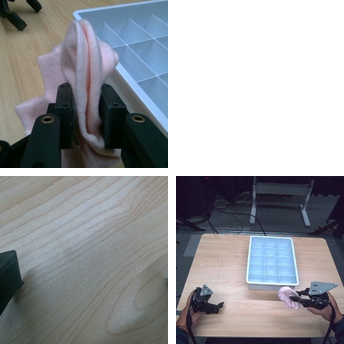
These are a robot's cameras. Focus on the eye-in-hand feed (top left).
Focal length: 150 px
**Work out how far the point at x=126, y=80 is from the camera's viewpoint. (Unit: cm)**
16.5cm

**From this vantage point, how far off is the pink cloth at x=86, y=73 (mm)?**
88mm

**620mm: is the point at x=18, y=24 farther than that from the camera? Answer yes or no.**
No

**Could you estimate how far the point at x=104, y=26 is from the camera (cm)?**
29.0cm

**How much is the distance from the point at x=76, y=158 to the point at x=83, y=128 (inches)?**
1.0in

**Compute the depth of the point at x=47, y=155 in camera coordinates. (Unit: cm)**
4.9cm

